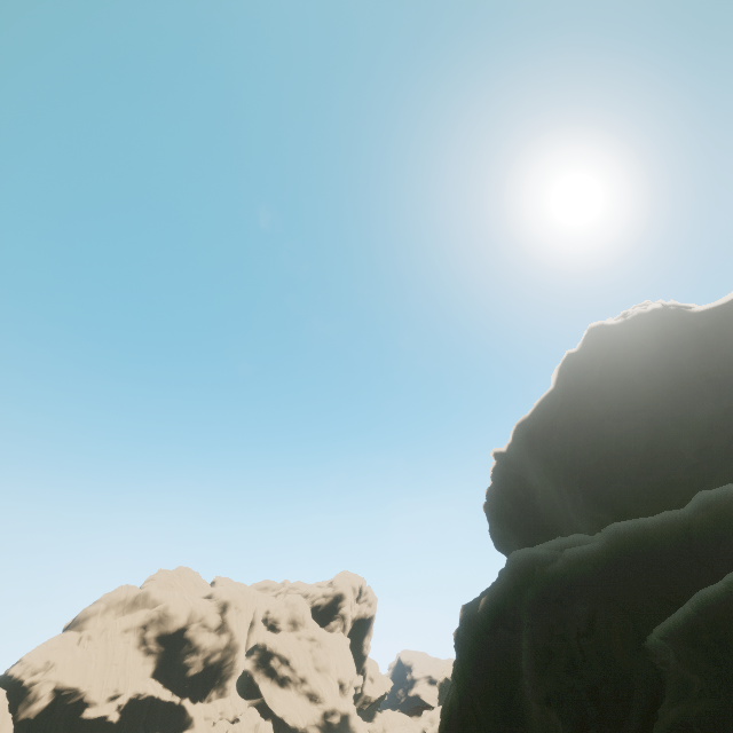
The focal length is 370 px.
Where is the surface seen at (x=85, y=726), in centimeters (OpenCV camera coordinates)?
(-4287, 5491, 5588)

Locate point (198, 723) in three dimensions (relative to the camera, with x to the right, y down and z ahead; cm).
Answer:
(-2813, 5981, 6144)

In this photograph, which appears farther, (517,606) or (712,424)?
(712,424)

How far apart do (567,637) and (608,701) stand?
2.67 m

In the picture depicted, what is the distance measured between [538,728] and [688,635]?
10.5 meters

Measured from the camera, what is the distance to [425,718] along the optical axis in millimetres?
79500

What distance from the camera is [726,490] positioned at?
801 inches

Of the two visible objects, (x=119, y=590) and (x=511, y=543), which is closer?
(x=511, y=543)

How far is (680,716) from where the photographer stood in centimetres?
1412

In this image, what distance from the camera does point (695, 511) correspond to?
68.0ft

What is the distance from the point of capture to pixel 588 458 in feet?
117

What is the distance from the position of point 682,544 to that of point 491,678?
1379 cm

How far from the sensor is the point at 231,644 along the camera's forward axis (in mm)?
71500

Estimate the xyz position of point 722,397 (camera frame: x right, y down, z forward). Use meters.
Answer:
(31.11, 2.76, 32.06)

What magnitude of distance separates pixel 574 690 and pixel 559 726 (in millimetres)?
2079

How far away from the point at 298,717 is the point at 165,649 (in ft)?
102

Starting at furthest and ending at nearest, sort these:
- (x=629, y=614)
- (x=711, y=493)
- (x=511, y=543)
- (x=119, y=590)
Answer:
(x=119, y=590), (x=511, y=543), (x=711, y=493), (x=629, y=614)

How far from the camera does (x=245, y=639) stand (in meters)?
74.2

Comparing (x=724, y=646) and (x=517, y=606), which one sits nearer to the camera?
(x=724, y=646)

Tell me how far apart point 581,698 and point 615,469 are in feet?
71.8

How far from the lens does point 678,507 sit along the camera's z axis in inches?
1153

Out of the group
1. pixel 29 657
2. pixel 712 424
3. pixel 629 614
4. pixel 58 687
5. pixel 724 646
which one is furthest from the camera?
pixel 29 657

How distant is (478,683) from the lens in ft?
74.9
